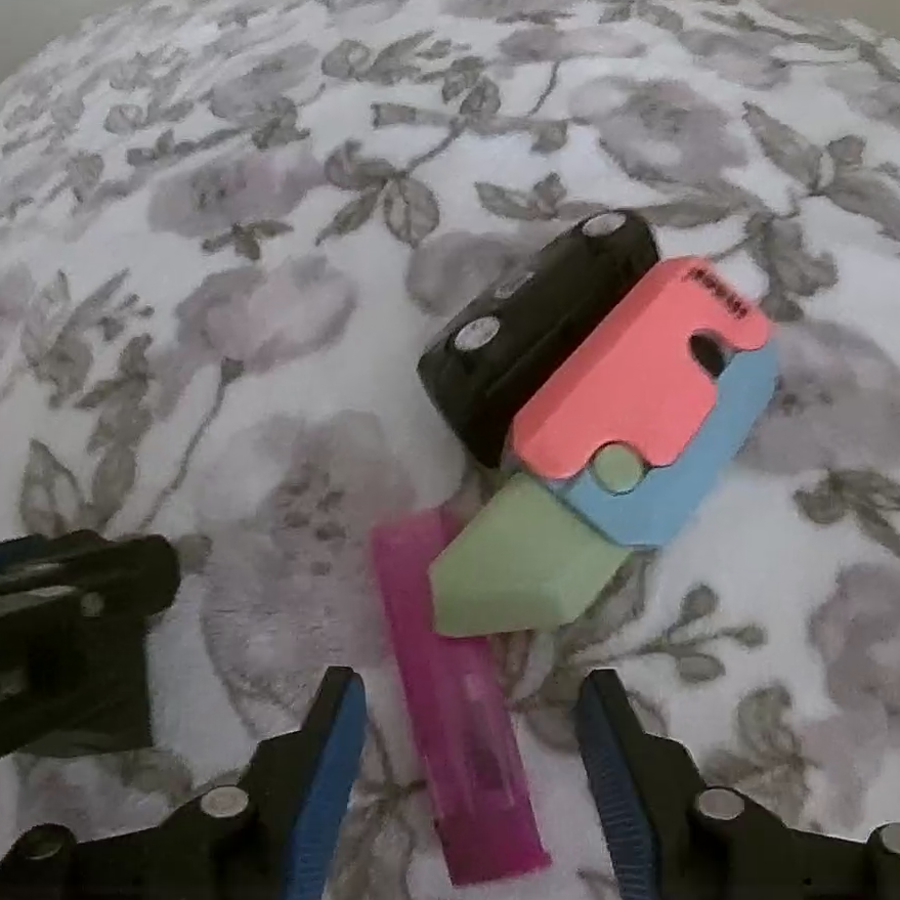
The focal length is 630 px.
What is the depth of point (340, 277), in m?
0.185
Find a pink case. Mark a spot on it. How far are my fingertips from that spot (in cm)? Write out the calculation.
Where the fingertips would meet: at (470, 691), depth ≈ 12.9 cm
Pink case: at (464, 718), depth ≈ 11.9 cm
Forward = object depth - fingertip depth = 11.9 - 12.9 = -1.0 cm
Right of the fingertips ≈ -0.1 cm
Down from the fingertips ≈ 0.3 cm
Total distance = √(forward² + right² + down²) = √((-1.0)² + (-0.1)² + 0.3²) = 1.0 cm
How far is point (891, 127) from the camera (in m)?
0.183
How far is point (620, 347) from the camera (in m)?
0.129
